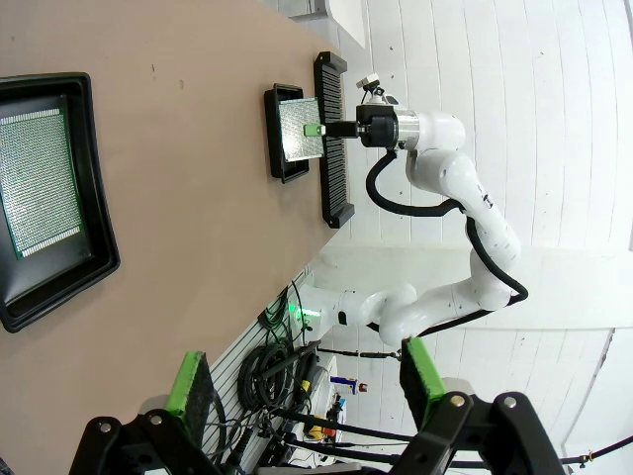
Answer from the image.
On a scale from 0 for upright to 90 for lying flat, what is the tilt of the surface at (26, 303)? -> Roughly 13 degrees
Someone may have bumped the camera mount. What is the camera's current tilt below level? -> Roughly 19 degrees
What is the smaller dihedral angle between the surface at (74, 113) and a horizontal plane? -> Roughly 82 degrees
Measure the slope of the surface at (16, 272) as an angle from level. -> Roughly 2 degrees
